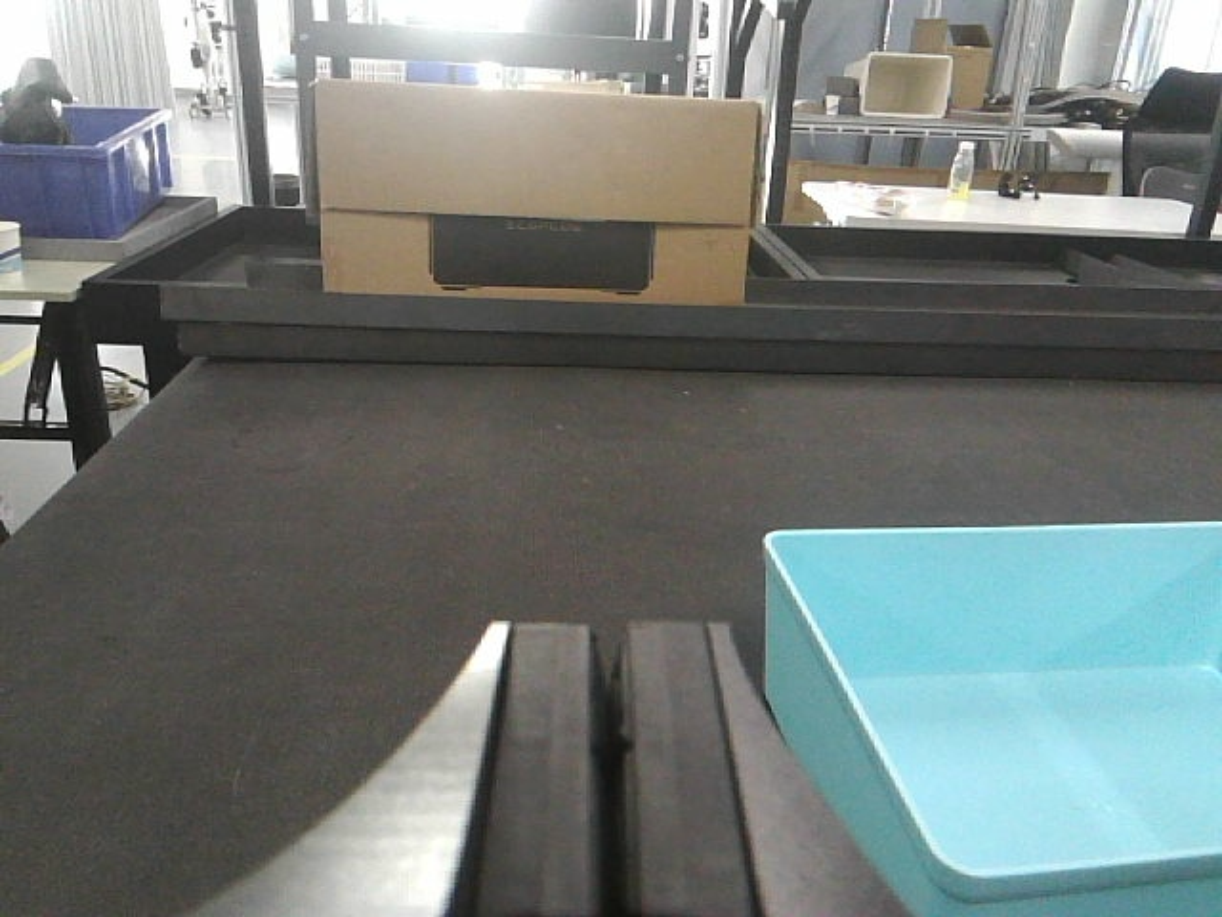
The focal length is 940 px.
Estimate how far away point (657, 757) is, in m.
0.089
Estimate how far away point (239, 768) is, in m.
0.484
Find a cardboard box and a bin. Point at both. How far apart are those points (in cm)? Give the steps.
Cardboard box: pixel (535, 191), depth ≈ 99.5 cm
Bin: pixel (1012, 707), depth ≈ 54.8 cm
Gap in the image plane ≈ 50.4 cm
Depth gap = 99.5 - 54.8 = 44.7 cm
Distance = √(gap in the image plane² + depth gap²) = √(50.4² + 44.7²) = 67.4 cm
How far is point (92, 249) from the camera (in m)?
1.482
